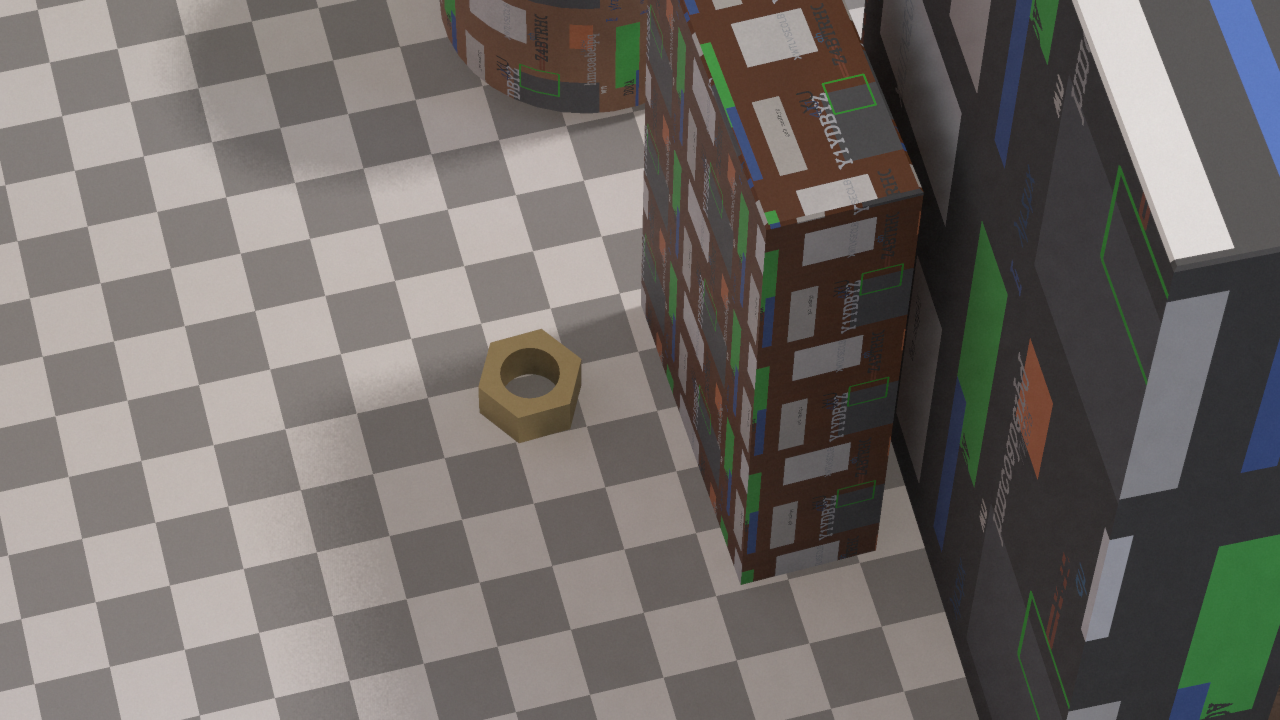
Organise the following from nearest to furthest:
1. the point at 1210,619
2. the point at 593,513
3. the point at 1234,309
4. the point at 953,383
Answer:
1. the point at 1234,309
2. the point at 1210,619
3. the point at 953,383
4. the point at 593,513

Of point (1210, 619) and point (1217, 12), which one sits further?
point (1210, 619)

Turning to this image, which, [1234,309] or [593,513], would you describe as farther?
[593,513]

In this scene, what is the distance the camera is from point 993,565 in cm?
92.0

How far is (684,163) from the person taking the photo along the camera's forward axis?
36.57 inches

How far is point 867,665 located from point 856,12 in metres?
0.218

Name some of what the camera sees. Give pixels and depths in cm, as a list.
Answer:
- nut (526, 361): 102.4 cm

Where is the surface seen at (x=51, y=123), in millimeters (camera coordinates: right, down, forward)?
(-171, -69, 1074)

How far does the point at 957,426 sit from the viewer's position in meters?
0.931

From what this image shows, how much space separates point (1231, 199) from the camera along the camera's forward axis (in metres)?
0.723

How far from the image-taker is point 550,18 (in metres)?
1.034

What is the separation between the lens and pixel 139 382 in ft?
3.367

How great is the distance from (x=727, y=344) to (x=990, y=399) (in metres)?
0.076

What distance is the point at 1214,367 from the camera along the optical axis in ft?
2.457

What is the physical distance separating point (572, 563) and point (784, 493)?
71 mm

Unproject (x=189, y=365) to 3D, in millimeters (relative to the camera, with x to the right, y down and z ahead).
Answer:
(-125, 2, 1030)

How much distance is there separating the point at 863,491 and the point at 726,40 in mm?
147

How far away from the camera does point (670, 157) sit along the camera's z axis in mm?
945
